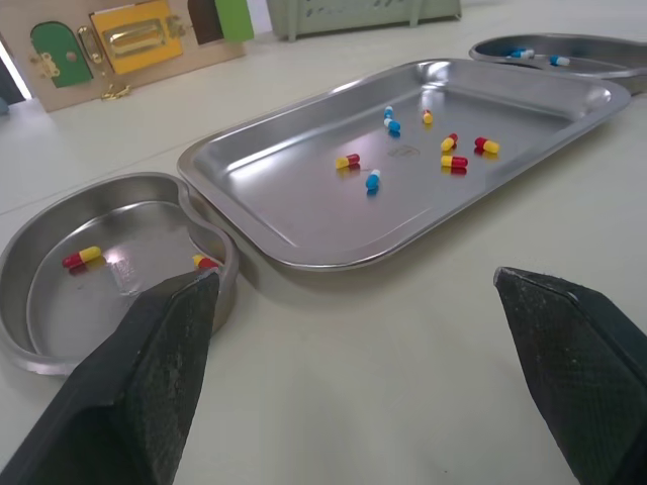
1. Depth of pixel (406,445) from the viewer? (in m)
0.138
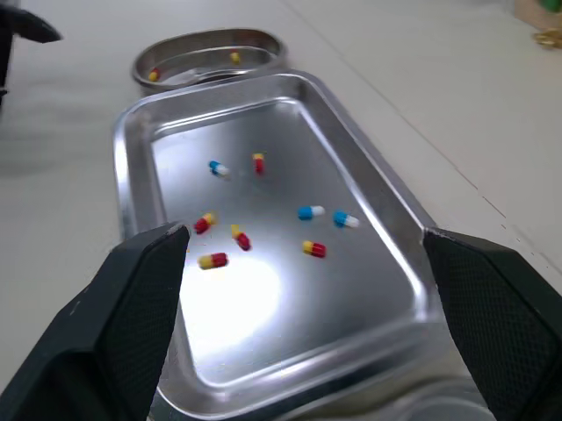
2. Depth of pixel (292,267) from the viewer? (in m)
0.249
